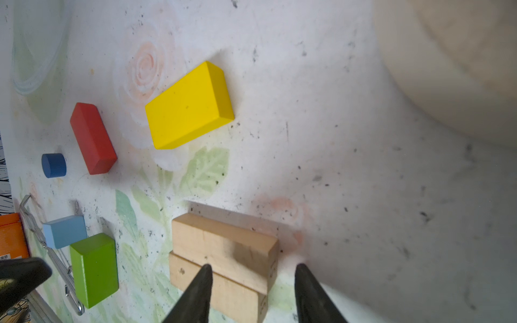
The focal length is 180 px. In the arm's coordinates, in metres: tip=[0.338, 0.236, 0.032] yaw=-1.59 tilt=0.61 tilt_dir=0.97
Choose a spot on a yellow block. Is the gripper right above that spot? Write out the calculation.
Yellow block: at (191, 109)
Spot straight below the gripper: (256, 269)
Error right in the picture ~ -0.043 m
Error up in the picture ~ 0.081 m
Picture right, in the arm's axes = (cos(yaw), sin(yaw)) = (cos(-1.59), sin(-1.59)) = (-0.019, -1.000)
Picture up, in the arm's axes = (-sin(yaw), cos(yaw)) = (1.000, -0.019)
Move = error right * picture right + error up * picture up = -0.043 * (-0.019, -1.000) + 0.081 * (1.000, -0.019) = (0.082, 0.041) m
Goal = tip + move = (0.338, 0.236) + (0.082, 0.041) = (0.420, 0.277) m
Length of the move = sqrt(0.082**2 + 0.041**2) = 0.092 m
Lined up (within 0.02 m)? 0.092 >= 0.02, so no
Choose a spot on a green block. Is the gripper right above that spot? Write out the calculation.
Green block: at (92, 252)
Spot straight below the gripper: (256, 269)
Error right in the picture ~ -0.184 m
Error up in the picture ~ -0.040 m (measured in the arm's xy plane; from this camera angle, the point appears above the landing spot)
Picture right, in the arm's axes = (cos(yaw), sin(yaw)) = (cos(-1.59), sin(-1.59)) = (-0.019, -1.000)
Picture up, in the arm's axes = (-sin(yaw), cos(yaw)) = (1.000, -0.019)
Move = error right * picture right + error up * picture up = -0.184 * (-0.019, -1.000) + (-0.040) * (1.000, -0.019) = (-0.037, 0.185) m
Goal = tip + move = (0.338, 0.236) + (-0.037, 0.185) = (0.301, 0.421) m
Length of the move = sqrt((-0.037)**2 + 0.185**2) = 0.189 m
Lined up (within 0.02 m)? 0.189 >= 0.02, so no
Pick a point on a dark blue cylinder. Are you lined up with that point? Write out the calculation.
Dark blue cylinder: at (52, 160)
Spot straight below the gripper: (256, 269)
Error right in the picture ~ -0.297 m
Error up in the picture ~ 0.043 m
Picture right, in the arm's axes = (cos(yaw), sin(yaw)) = (cos(-1.59), sin(-1.59)) = (-0.019, -1.000)
Picture up, in the arm's axes = (-sin(yaw), cos(yaw)) = (1.000, -0.019)
Move = error right * picture right + error up * picture up = -0.297 * (-0.019, -1.000) + 0.043 * (1.000, -0.019) = (0.049, 0.296) m
Goal = tip + move = (0.338, 0.236) + (0.049, 0.296) = (0.387, 0.532) m
Length of the move = sqrt(0.049**2 + 0.296**2) = 0.300 m
Lined up (within 0.02 m)? 0.300 >= 0.02, so no
